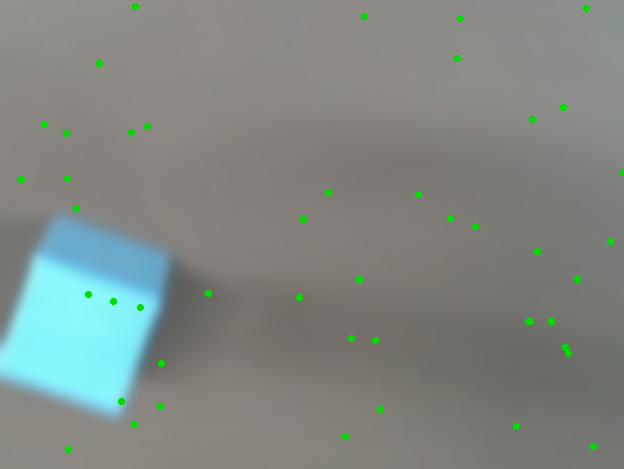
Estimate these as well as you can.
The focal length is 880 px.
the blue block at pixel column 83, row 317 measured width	0.06 m.
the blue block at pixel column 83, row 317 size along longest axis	0.08 m.
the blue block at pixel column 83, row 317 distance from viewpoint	0.38 m.
